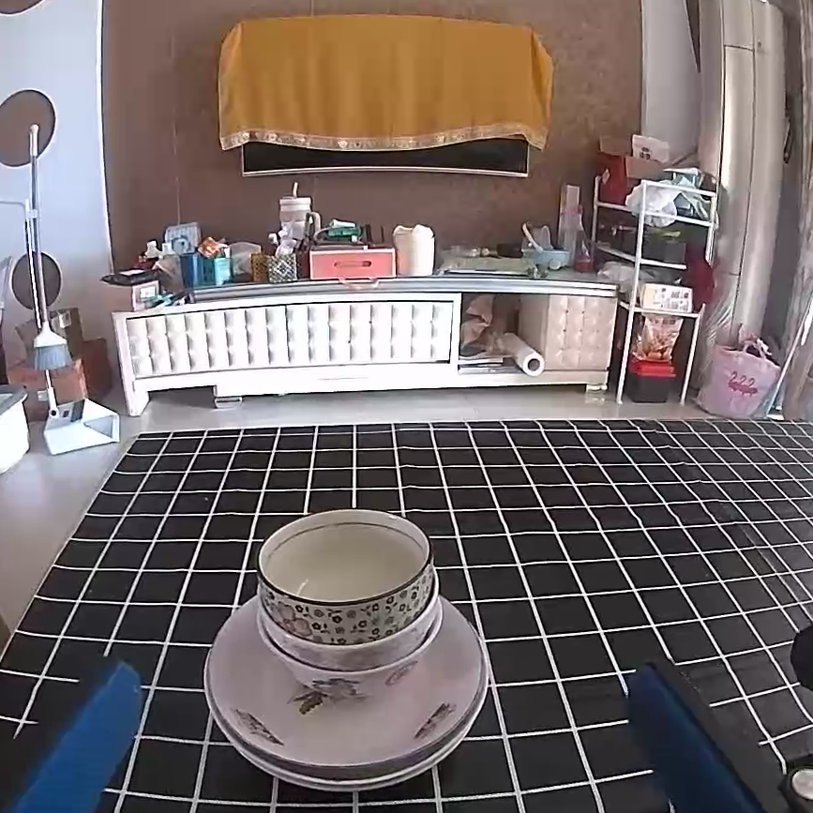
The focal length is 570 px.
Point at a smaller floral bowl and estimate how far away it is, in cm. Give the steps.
Position in the image: (338, 575)
Opposite edges: (258, 577), (435, 577)
Size in pixels = 435 - 258 = 177 px
Real size ≈ 10.2 cm
Depth = focal length · real size / size in pixels = 570 · 10.2 / 177 = 32.8 cm
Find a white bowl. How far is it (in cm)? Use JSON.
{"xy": [396, 647], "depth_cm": 30.9}
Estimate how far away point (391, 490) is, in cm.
63.5
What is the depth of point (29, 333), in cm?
168.5
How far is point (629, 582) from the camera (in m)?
0.497
